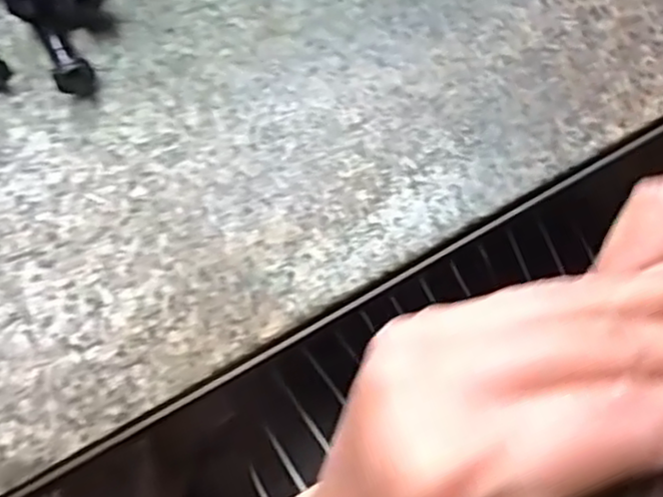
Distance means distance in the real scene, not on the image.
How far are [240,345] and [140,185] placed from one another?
0.097 metres

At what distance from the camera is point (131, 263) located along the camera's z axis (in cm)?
37.9

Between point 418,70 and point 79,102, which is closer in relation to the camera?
point 418,70

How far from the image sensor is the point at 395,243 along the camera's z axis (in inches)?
13.77

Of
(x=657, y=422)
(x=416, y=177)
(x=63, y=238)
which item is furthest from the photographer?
(x=63, y=238)

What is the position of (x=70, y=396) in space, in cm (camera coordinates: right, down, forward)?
(-11.5, 6.4, 37.5)

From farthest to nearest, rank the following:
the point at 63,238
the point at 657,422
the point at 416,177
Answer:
the point at 63,238, the point at 416,177, the point at 657,422

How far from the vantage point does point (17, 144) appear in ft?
1.318

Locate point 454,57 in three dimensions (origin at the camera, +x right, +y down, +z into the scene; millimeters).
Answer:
(65, -101, 356)

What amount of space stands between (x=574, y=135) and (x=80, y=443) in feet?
0.894

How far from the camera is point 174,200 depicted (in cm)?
37.8

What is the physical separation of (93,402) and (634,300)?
0.929ft

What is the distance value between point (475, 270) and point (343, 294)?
184 millimetres

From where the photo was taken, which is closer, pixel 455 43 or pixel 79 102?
pixel 455 43

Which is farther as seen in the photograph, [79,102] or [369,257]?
[79,102]

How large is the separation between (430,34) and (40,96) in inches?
8.30

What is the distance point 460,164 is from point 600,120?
7.5 centimetres

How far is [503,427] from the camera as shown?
13.5 centimetres

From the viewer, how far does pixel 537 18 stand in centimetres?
34.9

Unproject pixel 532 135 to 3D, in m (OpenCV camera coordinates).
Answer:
(0.102, -0.057, 0.342)

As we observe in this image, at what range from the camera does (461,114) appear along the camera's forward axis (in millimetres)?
351

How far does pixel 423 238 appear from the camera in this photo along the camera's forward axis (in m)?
0.347

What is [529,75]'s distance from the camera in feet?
1.134
